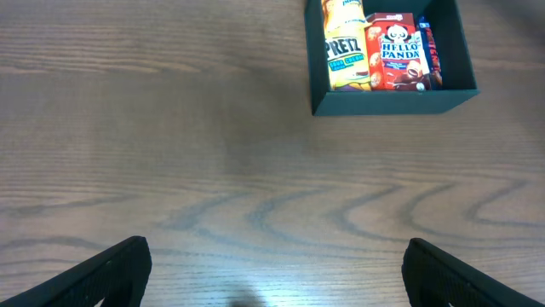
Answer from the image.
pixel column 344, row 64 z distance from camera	388 millimetres
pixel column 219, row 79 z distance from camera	409 millimetres
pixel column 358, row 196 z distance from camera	382 millimetres
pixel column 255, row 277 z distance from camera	350 millimetres
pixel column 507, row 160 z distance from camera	409 millimetres
